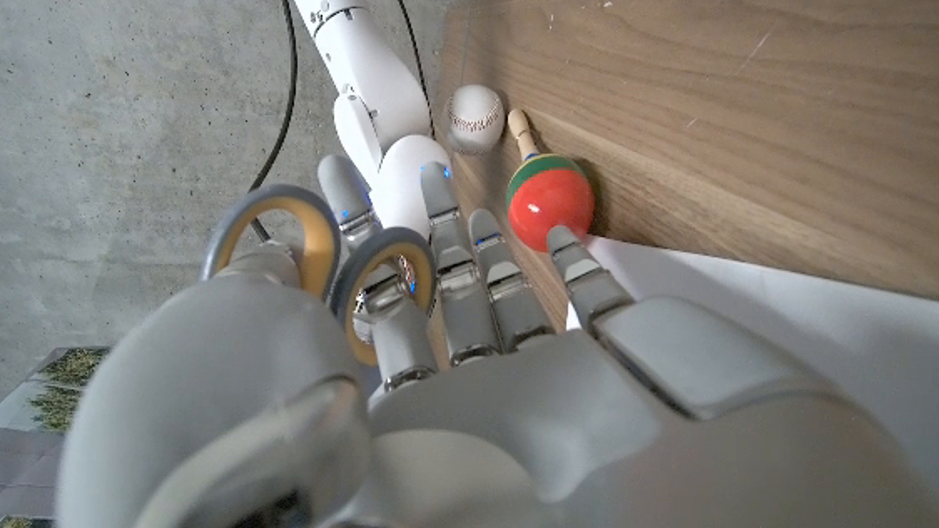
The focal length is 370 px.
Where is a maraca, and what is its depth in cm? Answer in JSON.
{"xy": [548, 192], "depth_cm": 22.9}
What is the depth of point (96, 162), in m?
0.800
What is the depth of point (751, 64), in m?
0.153
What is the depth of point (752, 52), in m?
0.152
